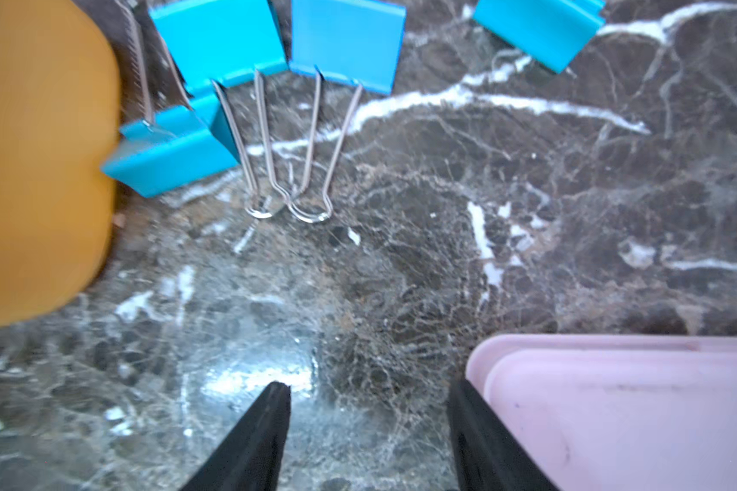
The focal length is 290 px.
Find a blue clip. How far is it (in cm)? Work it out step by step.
Location: (349, 29)
Edges: (292, 27), (399, 51)
Span in the image = √((399 - 292)² + (51 - 27)²) = 110 px
Actual span ≈ 5.0 cm
Distance from the camera = focal length · actual span / span in the image = 290 · 5.0 / 110 = 13.2 cm
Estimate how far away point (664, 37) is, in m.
0.141
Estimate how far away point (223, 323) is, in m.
0.144
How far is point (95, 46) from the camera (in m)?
0.131
